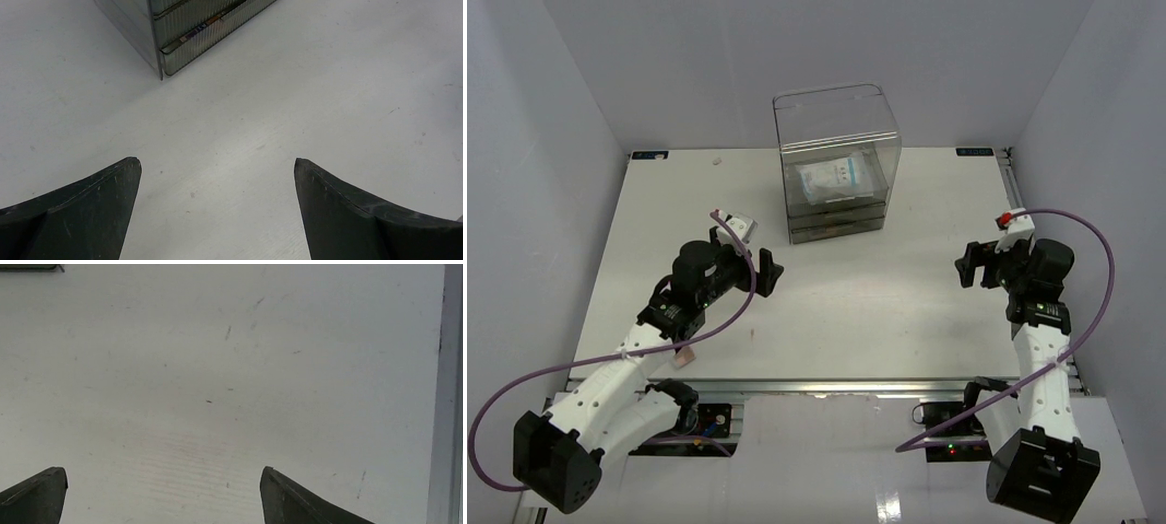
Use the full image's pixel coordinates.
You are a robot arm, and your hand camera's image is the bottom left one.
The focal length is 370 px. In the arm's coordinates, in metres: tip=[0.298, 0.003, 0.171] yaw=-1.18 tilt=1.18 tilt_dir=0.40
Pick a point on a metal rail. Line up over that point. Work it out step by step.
Metal rail: at (452, 375)
Going straight down, the gripper lands at: (176, 512)
Offset right in the image ~ 0.246 m
Offset up in the image ~ 0.120 m
Image right, in the arm's axes = (cos(yaw), sin(yaw)) = (cos(-1.18), sin(-1.18)) = (0.381, -0.925)
Image up, in the arm's axes = (-sin(yaw), cos(yaw)) = (0.925, 0.381)
Move = offset right * image right + offset up * image up = 0.246 * (0.381, -0.925) + 0.120 * (0.925, 0.381) = (0.205, -0.182) m
Target = tip + move = (0.298, 0.003) + (0.205, -0.182) = (0.503, -0.179) m
Length of the move = sqrt(0.205**2 + (-0.182)**2) = 0.274 m
Lined up already (within 0.02 m)? 0.274 >= 0.02, so no
